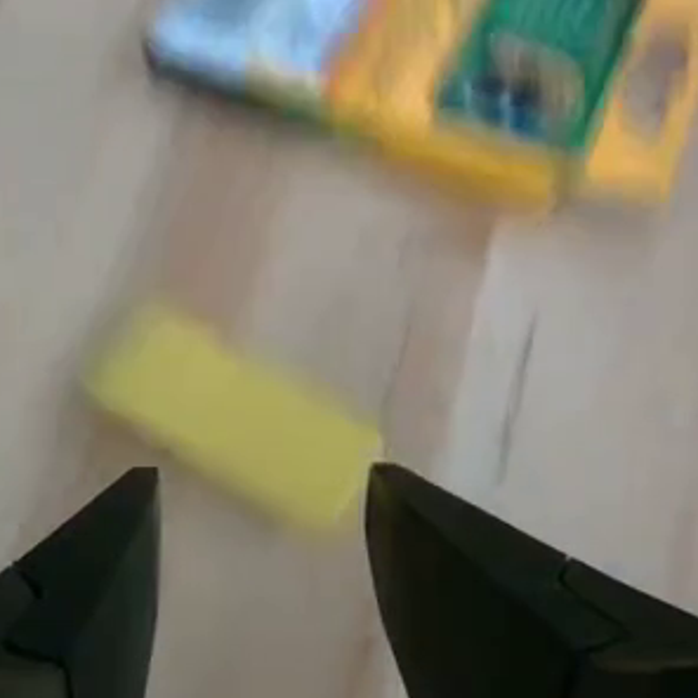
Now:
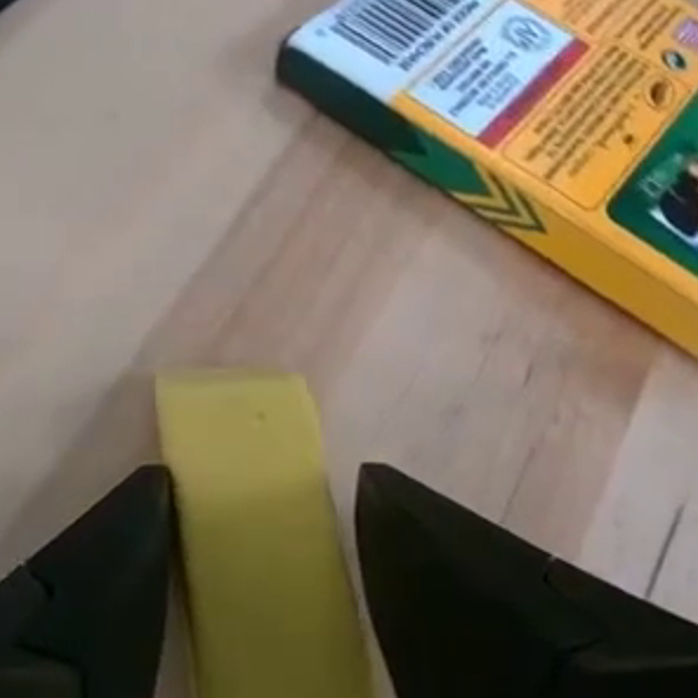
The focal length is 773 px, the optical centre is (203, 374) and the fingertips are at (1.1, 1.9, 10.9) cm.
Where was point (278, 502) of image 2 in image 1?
[225, 425]
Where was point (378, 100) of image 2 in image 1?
[231, 70]
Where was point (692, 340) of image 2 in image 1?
[519, 196]
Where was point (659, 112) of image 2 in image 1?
[460, 9]
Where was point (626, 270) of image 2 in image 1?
[456, 153]
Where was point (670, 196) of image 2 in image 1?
[480, 81]
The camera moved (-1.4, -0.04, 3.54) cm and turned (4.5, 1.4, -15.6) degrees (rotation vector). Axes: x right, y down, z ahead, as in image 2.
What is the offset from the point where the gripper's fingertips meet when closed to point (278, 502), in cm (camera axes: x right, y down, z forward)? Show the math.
In image 1: (225, 425)
Lens distortion: small
Corrected for the turn = (225, 425) rotated by (-4.5, -1.4, 15.6) degrees = (184, 487)
Disparity in x = 184 - 278 = -94 px
Pixels from centre = 184 - 203 = -19 px
Depth = (focal length * move right - pixels from centre * move ahead) / disparity = (773 * (-1.4) - (-19) * 3.54) / (-94) = (-1082.2 - (-67.26)) / (-94) = -1014.94 / (-94) = 10.8 cm
Right of the camera = (x - centre x) * depth / focal length = (278 - 203) * 10.8 / 773 = 1.0 cm
Down from the camera = (y - centre y) * depth / focal length = (502 - 374) * 10.8 / 773 = 1.8 cm
Offset = (right, down, depth) - fingertips = (1.0, 1.8, 10.8) - (1.1, 1.9, 10.9) = (-0.1, -0.1, -0.1) cm
Between the fingers? yes
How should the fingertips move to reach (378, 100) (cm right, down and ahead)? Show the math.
In image 1: (231, 70)
Lens distortion: small
Corrected for the turn = (231, 70) rotated by (-4.5, -1.4, 15.6) degrees = (282, 153)
Disparity in x = 282 - 378 = -96 px
Pixels from centre = 282 - 203 = 79 px
Depth = (focal length * move right - pixels from centre * move ahead) / disparity = (773 * (-1.4) - 79 * 3.54) / (-96) = (-1082.2 - 279.66) / (-96) = -1361.86 / (-96) = 14.2 cm
Right of the camera = (x - centre x) * depth / focal length = (378 - 203) * 14.2 / 773 = 3.2 cm
Down from the camera = (y - centre y) * depth / focal length = (100 - 374) * 14.2 / 773 = -5.0 cm
Offset = (right, down, depth) - fingertips = (3.2, -5.0, 14.2) - (1.1, 1.9, 10.9) = (2.1, -6.9, 3.3) cm
Between the fingers? no
